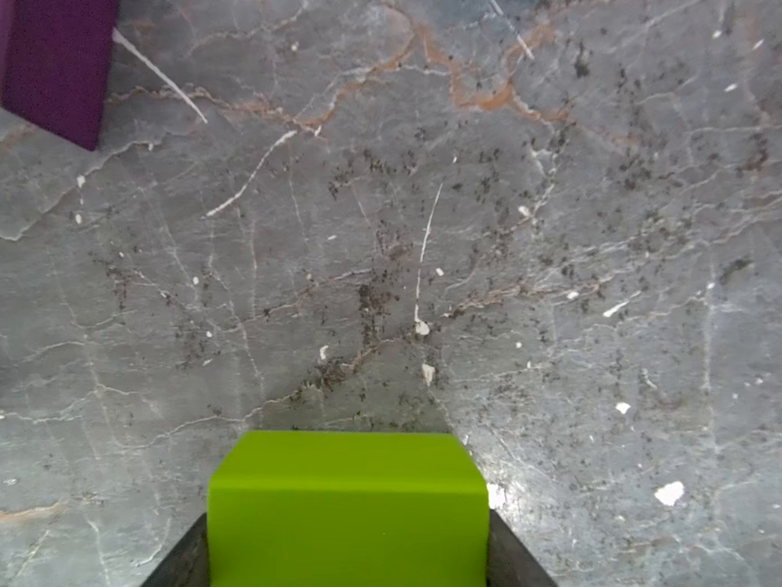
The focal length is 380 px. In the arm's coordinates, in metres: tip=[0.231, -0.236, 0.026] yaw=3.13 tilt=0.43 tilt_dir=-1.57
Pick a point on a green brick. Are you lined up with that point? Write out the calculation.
Green brick: pixel (347, 526)
Spot straight below the gripper: (347, 537)
Offset right in the image ≈ 0.000 m
Offset up in the image ≈ 0.012 m
Image right, in the arm's axes = (cos(yaw), sin(yaw)) = (cos(3.13), sin(3.13)) = (-1.000, 0.012)
Image up, in the arm's axes = (-sin(yaw), cos(yaw)) = (-0.012, -1.000)
Move = offset right × image right + offset up × image up = 0.000 × (-1.000, 0.012) + 0.012 × (-0.012, -1.000) = (0.000, -0.012) m
Goal = tip + move = (0.231, -0.236) + (0.000, -0.012) = (0.231, -0.248) m
Length of the move = √(0.000² + (-0.012)²) = 0.012 m
Lined up (within 0.02 m)? 0.012 < 0.02, so yes
